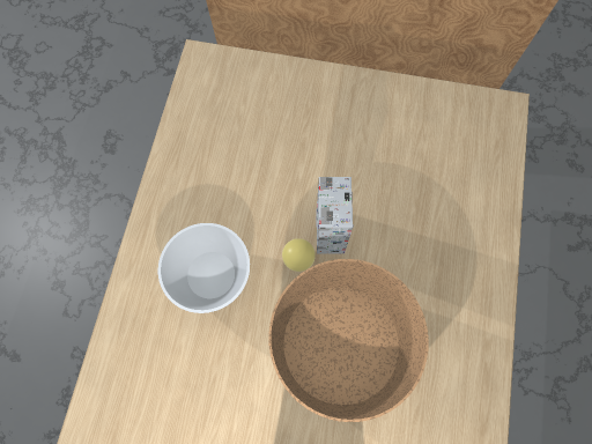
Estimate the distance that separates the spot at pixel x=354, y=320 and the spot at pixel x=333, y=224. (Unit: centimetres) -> approximately 20 cm
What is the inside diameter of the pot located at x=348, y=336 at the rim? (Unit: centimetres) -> approximately 22 cm
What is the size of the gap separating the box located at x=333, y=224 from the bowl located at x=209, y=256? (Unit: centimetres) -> approximately 11 cm
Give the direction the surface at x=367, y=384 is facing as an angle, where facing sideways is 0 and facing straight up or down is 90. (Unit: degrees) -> approximately 90°
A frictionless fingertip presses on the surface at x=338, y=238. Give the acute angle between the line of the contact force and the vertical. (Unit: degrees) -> approximately 90°
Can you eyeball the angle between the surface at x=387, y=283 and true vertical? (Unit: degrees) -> approximately 3°
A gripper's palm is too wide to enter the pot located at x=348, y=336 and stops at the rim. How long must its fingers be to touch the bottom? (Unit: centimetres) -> approximately 14 cm
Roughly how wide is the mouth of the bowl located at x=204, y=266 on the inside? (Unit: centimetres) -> approximately 14 cm
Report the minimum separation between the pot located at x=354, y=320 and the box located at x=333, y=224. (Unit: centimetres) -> approximately 4 cm
